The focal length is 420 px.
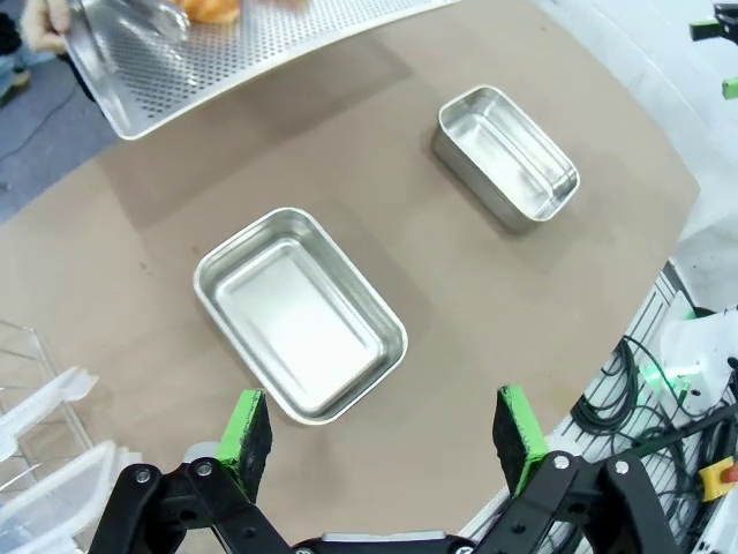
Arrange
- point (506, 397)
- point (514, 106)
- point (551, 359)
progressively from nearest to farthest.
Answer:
point (506, 397), point (551, 359), point (514, 106)

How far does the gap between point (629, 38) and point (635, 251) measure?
1.085 metres

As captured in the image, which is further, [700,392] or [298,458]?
[700,392]

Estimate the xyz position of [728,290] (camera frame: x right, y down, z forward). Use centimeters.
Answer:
(166.1, 5.8, 141.9)

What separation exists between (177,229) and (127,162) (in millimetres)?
117

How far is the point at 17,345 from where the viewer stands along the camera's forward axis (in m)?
0.335

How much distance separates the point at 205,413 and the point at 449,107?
44.1 centimetres

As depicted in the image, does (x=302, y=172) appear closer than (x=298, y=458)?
No

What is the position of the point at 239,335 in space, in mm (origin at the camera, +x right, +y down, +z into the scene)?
(-126, 56, 393)

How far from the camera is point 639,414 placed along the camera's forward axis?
616 millimetres

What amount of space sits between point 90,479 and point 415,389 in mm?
340

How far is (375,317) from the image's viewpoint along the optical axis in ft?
1.314

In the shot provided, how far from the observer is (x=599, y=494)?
3.24 inches

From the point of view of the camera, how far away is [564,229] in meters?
0.519

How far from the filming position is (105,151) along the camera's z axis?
0.424m

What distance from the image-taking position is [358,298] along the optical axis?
16.26 inches

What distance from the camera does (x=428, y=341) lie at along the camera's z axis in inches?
17.07

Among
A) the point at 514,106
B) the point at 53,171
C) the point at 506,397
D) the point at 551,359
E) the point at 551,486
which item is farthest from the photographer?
the point at 53,171

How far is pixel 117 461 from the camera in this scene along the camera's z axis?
0.873 feet

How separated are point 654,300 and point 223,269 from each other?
0.779m

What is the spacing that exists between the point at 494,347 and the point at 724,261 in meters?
1.699

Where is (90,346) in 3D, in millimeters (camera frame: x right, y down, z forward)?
(-284, 70, 357)

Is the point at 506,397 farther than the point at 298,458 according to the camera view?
No
